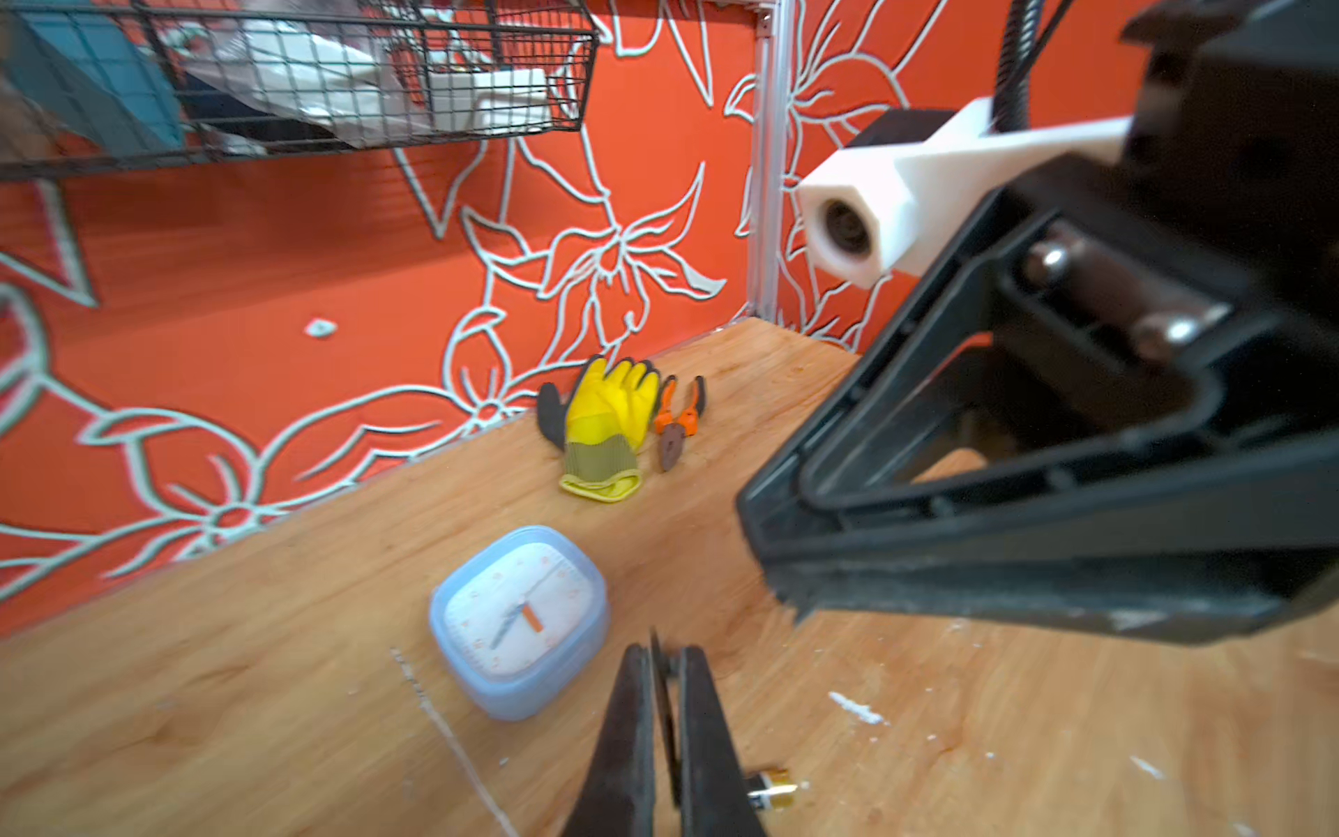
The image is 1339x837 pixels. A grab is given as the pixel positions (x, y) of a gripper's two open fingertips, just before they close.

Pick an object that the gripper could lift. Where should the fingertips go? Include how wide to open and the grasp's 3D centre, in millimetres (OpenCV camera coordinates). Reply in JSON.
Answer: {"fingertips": [[769, 755], [782, 836]], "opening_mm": 31, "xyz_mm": [48, 178, 229]}

